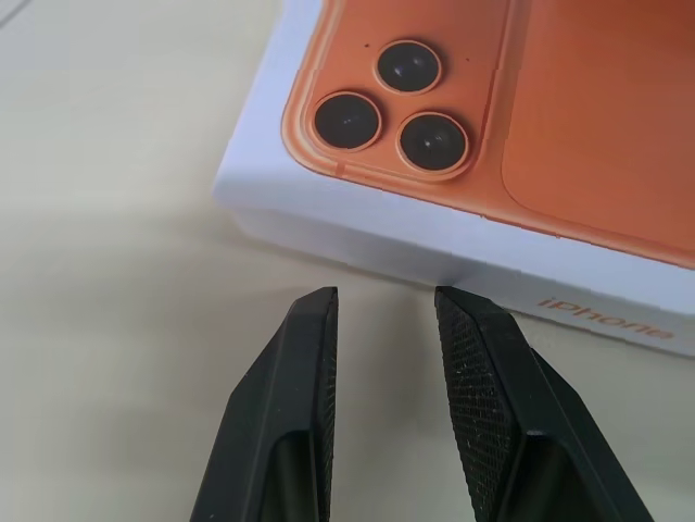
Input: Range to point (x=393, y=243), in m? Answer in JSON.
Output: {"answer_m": 0.093}
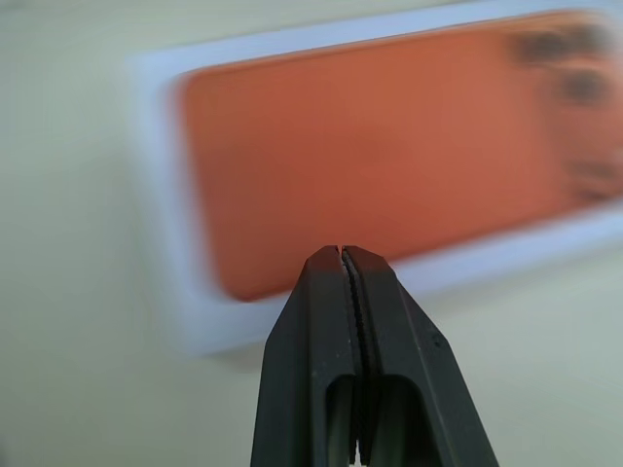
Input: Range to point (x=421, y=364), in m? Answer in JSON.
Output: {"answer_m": 0.060}
